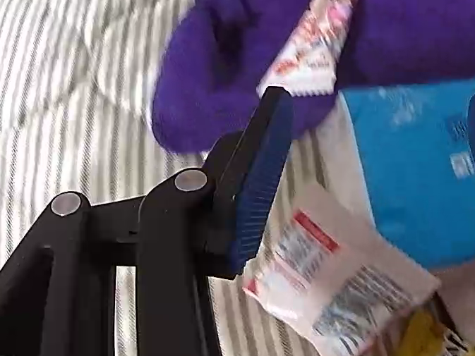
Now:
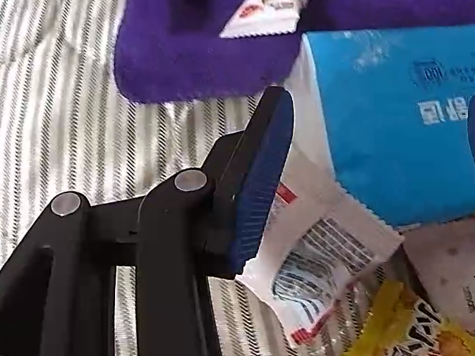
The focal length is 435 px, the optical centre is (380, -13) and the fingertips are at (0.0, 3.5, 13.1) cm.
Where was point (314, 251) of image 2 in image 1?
[357, 295]
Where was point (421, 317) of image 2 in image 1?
[450, 347]
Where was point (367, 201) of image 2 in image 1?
[404, 248]
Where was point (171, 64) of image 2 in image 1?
[208, 121]
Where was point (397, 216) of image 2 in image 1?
[432, 260]
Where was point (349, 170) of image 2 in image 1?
[387, 221]
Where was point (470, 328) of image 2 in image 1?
out of view
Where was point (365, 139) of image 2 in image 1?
[402, 193]
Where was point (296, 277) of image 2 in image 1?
[338, 316]
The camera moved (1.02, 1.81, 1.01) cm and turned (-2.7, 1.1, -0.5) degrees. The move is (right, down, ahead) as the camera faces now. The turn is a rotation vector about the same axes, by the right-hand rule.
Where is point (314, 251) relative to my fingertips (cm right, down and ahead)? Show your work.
In image 1: (357, 295)
Lens distortion: too large to triangulate
Depth ≈ 12.9 cm
Right of the camera ≈ -2.3 cm
Down from the camera ≈ 9.1 cm
From the fingertips = (right, down, depth) - fingertips = (-2.3, 9.1, 12.9) - (0.0, 3.5, 13.1) = (-2.3, 5.6, -0.2) cm
Between the fingers? no
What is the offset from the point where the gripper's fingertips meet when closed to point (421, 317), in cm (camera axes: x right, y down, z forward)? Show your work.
In image 1: (450, 347)
Lens distortion: too large to triangulate
Depth ≈ 14.2 cm
Right of the camera ≈ 1.7 cm
Down from the camera ≈ 13.7 cm
From the fingertips = (right, down, depth) - fingertips = (1.7, 13.7, 14.2) - (0.0, 3.5, 13.1) = (1.7, 10.2, 1.1) cm
Between the fingers? no
